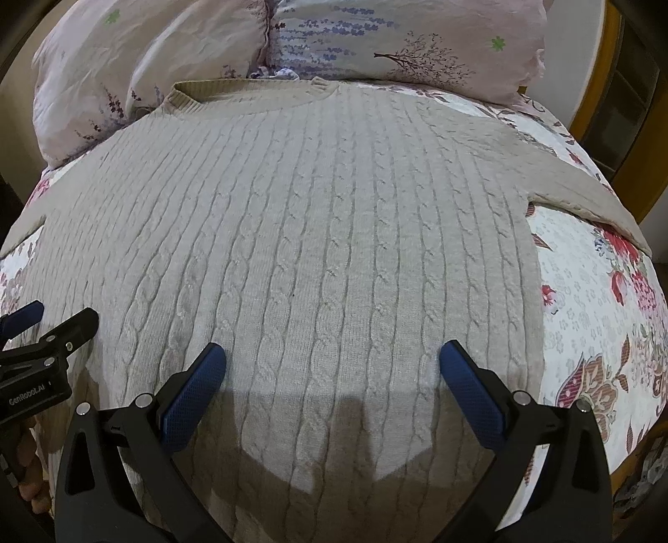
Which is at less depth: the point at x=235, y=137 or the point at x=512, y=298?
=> The point at x=512, y=298.
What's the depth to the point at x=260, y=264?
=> 140 mm.
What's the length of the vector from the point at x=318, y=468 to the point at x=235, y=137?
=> 262 mm.
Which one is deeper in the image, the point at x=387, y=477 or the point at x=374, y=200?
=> The point at x=374, y=200.
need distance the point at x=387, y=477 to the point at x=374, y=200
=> 157 mm.
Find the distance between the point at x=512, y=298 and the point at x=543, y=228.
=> 85 mm.
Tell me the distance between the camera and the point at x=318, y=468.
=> 90 mm.
